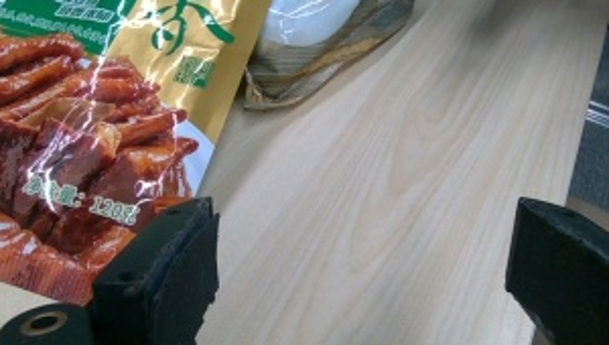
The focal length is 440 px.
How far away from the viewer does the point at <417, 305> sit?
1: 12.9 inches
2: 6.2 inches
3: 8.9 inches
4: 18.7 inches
2
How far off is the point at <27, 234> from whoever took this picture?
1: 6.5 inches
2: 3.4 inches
1
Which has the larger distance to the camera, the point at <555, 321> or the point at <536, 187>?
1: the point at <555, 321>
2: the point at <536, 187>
2
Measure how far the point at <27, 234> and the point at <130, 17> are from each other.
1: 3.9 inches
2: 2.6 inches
1
